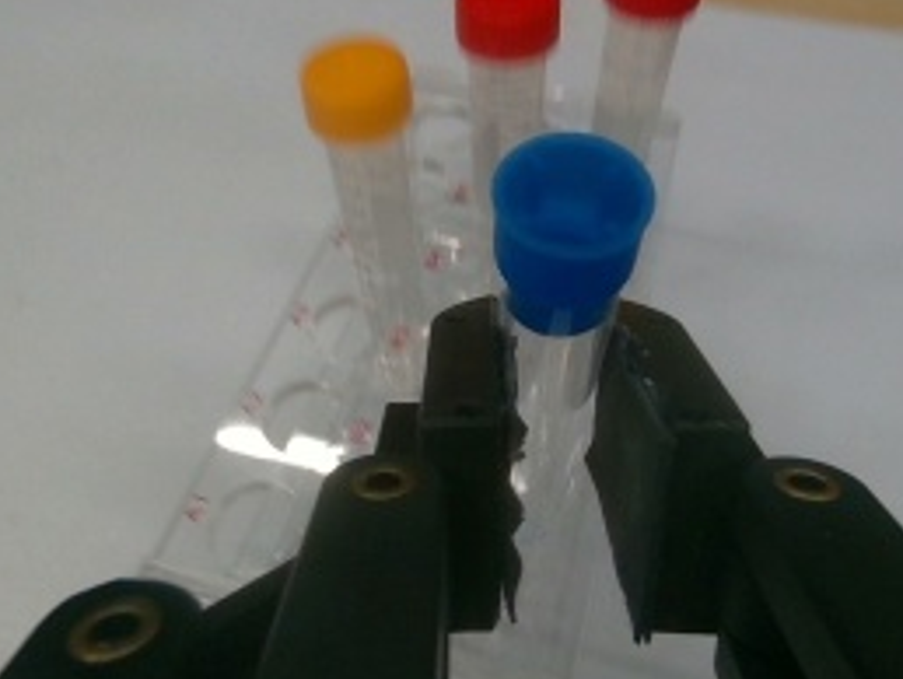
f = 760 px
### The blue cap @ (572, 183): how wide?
0.5 inches

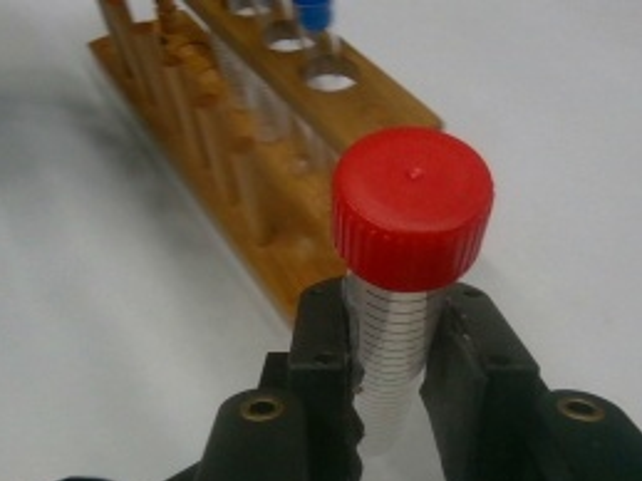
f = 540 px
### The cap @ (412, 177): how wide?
0.7 inches

